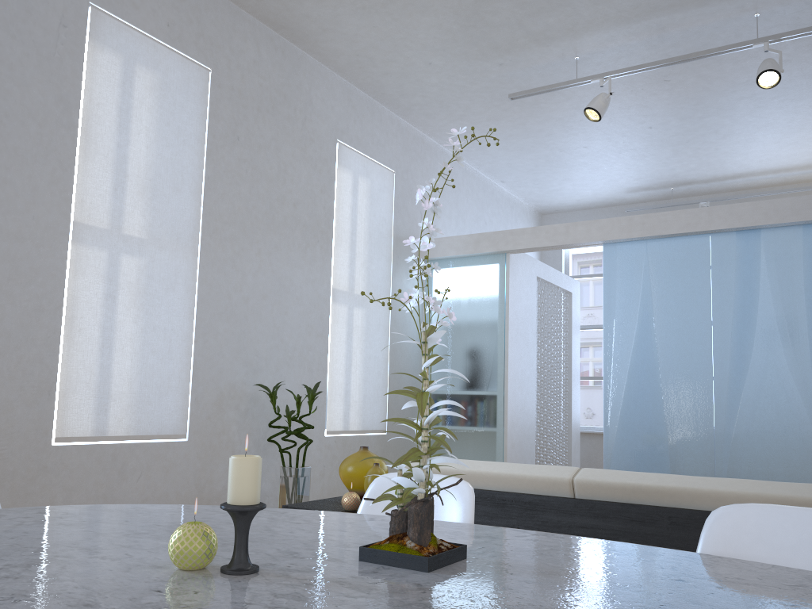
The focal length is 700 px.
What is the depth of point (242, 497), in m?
0.890
